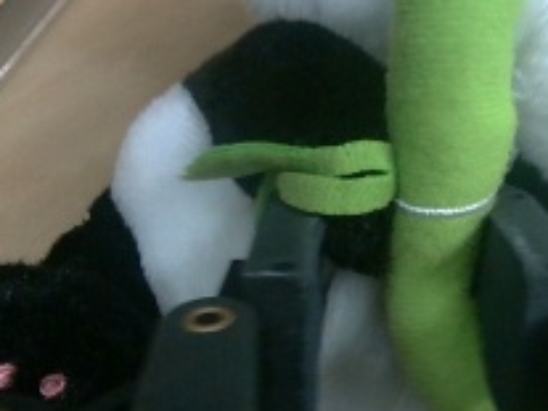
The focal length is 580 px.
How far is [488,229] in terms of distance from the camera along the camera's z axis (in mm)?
87

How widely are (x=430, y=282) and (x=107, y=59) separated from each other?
0.21 meters

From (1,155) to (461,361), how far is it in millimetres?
210

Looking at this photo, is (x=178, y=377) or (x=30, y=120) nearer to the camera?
(x=178, y=377)

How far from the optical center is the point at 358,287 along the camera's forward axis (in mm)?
98

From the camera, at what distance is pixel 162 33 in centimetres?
26.5

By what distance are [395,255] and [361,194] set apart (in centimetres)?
1.3

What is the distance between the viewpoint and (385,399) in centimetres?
9.7

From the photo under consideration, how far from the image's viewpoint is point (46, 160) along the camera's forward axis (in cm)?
24.0

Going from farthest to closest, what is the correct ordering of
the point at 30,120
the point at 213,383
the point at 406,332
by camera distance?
the point at 30,120, the point at 406,332, the point at 213,383

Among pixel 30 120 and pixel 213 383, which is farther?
pixel 30 120

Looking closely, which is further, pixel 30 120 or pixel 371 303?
pixel 30 120

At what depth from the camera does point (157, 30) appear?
0.27 meters

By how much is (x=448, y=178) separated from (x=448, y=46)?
0.063 ft

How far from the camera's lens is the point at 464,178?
0.08 m

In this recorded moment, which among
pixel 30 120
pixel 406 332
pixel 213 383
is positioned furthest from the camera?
pixel 30 120

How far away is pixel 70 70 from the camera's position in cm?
25.8

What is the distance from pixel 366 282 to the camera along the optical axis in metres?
0.10

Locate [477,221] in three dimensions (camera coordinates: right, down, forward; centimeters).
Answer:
(3.2, 0.2, 8.7)

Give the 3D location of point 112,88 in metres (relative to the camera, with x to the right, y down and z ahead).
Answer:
(-0.067, -0.049, 0.254)

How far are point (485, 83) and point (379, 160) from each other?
1.9cm

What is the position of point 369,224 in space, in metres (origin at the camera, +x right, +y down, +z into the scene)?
(0.016, 0.003, 0.092)
